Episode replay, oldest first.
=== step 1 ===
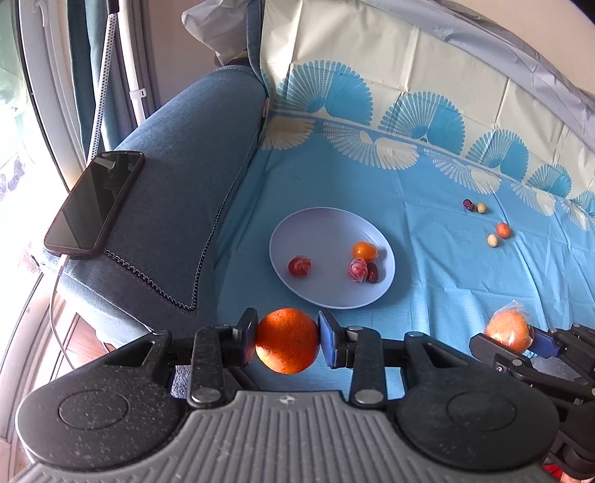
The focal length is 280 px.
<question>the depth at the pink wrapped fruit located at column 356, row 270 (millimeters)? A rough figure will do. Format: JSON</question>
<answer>{"estimate_mm": 389}</answer>
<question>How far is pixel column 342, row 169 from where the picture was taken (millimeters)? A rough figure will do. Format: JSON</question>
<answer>{"estimate_mm": 596}</answer>
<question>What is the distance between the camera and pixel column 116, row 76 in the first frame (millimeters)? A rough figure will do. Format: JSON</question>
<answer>{"estimate_mm": 584}</answer>
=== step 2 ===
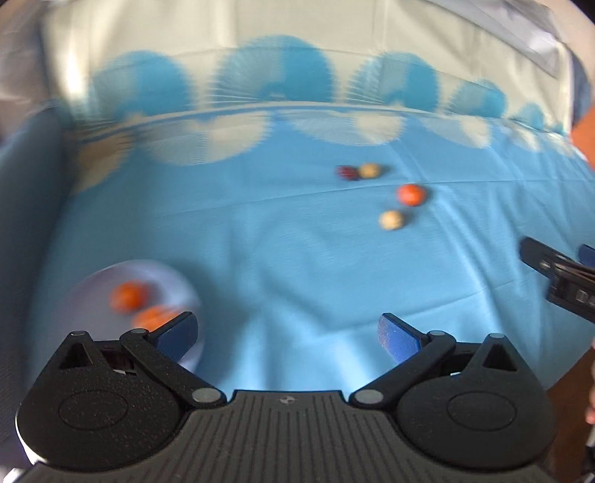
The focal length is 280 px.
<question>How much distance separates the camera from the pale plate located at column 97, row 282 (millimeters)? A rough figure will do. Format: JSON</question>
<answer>{"estimate_mm": 291}</answer>
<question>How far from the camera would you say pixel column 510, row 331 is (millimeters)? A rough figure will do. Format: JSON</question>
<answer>{"estimate_mm": 271}</answer>
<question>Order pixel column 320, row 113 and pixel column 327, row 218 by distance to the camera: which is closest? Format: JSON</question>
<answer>{"estimate": "pixel column 327, row 218"}</answer>
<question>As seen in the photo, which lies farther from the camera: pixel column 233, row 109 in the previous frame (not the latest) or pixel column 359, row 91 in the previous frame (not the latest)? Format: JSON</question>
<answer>{"estimate": "pixel column 359, row 91 in the previous frame (not the latest)"}</answer>
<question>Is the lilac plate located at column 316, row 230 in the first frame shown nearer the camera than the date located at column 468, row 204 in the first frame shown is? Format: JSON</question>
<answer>{"estimate": true}</answer>
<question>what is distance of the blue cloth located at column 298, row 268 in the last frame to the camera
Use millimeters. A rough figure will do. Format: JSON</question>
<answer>{"estimate_mm": 336}</answer>
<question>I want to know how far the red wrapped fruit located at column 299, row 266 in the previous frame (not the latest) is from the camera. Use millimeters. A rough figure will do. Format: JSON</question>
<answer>{"estimate_mm": 385}</answer>
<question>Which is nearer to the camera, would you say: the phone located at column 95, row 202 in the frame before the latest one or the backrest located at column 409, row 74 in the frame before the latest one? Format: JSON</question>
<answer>{"estimate": "phone"}</answer>
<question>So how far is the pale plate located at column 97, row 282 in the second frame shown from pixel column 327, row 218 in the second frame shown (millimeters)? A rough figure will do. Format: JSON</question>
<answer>{"estimate_mm": 325}</answer>
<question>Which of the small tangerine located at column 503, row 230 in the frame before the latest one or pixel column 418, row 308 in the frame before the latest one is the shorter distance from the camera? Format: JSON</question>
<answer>{"estimate": "pixel column 418, row 308 in the frame before the latest one"}</answer>
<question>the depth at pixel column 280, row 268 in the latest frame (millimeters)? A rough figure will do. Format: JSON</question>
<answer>{"estimate_mm": 335}</answer>
